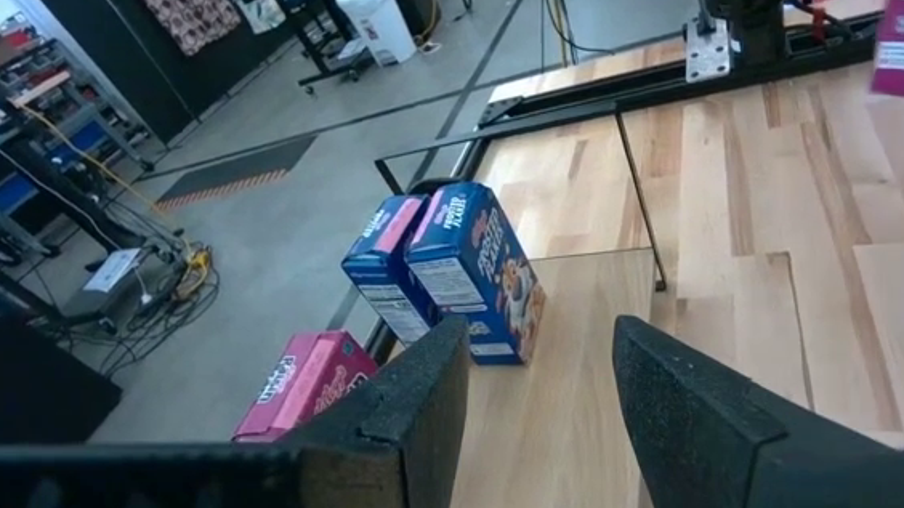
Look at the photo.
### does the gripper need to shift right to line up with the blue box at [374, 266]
no

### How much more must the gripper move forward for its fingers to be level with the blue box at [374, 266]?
approximately 22.1 centimetres

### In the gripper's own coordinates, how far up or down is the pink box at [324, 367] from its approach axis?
down by 10.5 centimetres

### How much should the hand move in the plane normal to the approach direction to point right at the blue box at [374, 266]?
left by 9.1 centimetres, down by 7.4 centimetres

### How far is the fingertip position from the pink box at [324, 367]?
approximately 21.0 centimetres

